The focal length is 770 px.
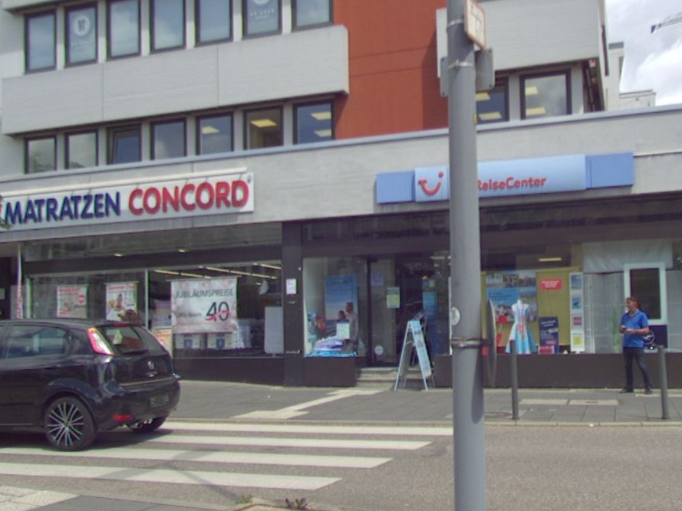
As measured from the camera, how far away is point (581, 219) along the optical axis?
49.4 feet

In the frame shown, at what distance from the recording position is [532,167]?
14294 millimetres

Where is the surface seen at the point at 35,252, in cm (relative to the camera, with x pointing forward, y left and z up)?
(1936, 753, 5)

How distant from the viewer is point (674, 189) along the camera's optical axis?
530 inches

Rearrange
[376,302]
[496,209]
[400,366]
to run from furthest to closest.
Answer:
[376,302]
[400,366]
[496,209]

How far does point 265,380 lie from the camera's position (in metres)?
16.3

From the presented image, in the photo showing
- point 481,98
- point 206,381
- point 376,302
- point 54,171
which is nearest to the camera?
point 481,98

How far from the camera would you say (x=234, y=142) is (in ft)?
76.1

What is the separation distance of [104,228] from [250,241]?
3.30 meters

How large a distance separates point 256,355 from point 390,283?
146 inches

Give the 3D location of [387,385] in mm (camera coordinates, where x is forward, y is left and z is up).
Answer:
(15467, -950, -2591)

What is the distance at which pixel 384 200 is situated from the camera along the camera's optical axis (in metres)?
15.4

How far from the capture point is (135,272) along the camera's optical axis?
1784cm

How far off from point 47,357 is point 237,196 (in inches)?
326

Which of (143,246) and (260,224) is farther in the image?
(143,246)

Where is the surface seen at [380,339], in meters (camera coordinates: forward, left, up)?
(18.42, -0.98, -1.99)

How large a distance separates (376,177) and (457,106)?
11.8m

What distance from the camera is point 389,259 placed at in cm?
1650

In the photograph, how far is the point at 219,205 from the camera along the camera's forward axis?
16776mm

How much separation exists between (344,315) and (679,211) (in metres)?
7.07

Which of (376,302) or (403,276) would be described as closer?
(376,302)

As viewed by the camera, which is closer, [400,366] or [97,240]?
[400,366]

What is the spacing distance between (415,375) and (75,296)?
8440 mm
